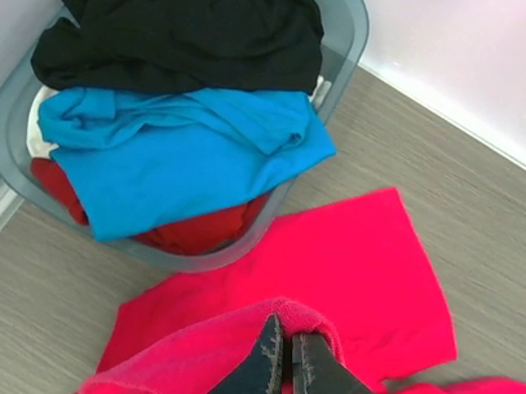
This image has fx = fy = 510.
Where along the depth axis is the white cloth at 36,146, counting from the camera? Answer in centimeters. 42.1
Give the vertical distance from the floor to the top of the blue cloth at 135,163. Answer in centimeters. 11.1
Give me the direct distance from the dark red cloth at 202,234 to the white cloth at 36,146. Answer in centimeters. 15.6
